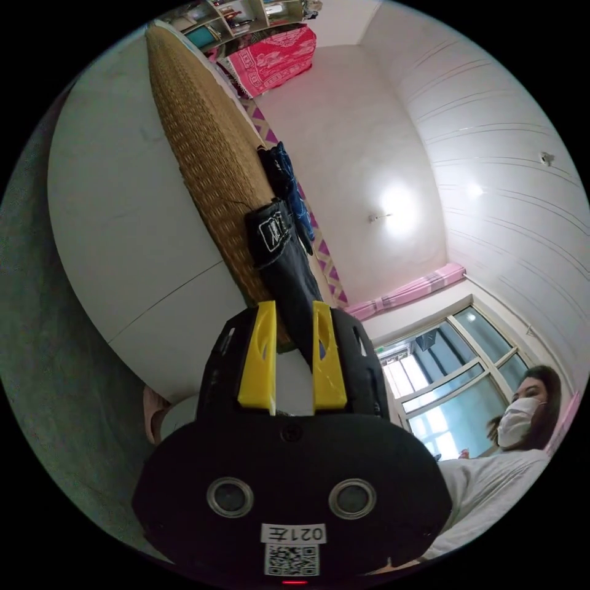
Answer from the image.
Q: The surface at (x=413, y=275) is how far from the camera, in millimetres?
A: 2492 millimetres
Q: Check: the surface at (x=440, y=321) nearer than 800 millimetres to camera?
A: no
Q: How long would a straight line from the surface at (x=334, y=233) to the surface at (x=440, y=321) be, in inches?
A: 79.9 inches
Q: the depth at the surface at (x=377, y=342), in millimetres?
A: 2179 millimetres
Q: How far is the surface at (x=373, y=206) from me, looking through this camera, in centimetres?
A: 205.6 centimetres
